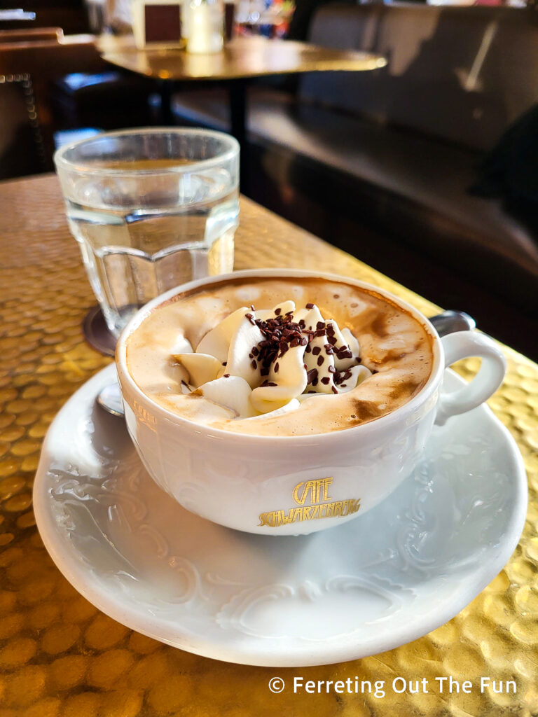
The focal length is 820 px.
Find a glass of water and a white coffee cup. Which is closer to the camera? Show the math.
Glass of water: pixel (150, 211), depth ≈ 35.5 cm
White coffee cup: pixel (297, 461), depth ≈ 22.1 cm
Comparison: 22.1 < 35.5
Closer to the camera: white coffee cup
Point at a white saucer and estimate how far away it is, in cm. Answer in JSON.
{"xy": [277, 573], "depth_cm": 23.9}
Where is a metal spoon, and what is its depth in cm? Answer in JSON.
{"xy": [440, 325], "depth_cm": 30.0}
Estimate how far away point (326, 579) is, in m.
0.237
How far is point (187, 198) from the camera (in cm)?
35.9
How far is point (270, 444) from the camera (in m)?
0.219
